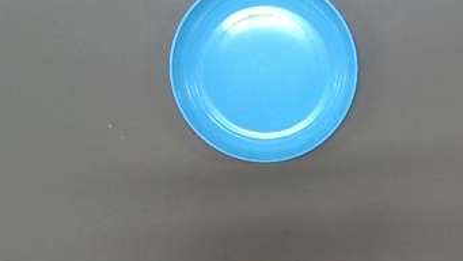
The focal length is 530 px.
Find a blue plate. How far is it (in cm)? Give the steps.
Location: (262, 53)
Edge pixels: (170, 68), (356, 68)
Apparent span = 356 − 170 = 186 px
Physical span ≈ 19.8 cm
Depth = focal length × physical span ÷ apparent span = 530 × 19.8 ÷ 186 = 56.4 cm
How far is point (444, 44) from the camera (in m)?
0.578
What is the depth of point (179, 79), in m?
0.563
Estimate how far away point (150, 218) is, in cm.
60.4
